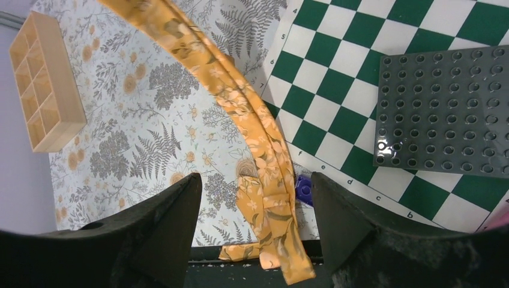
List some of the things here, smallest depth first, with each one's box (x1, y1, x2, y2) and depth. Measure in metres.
- gray tray with holes: [373, 46, 509, 178]; 0.270 m
- green checkered board: [254, 0, 509, 232]; 0.343 m
- blue plastic object: [296, 175, 313, 206]; 0.343 m
- wooden compartment box: [9, 11, 86, 152]; 0.613 m

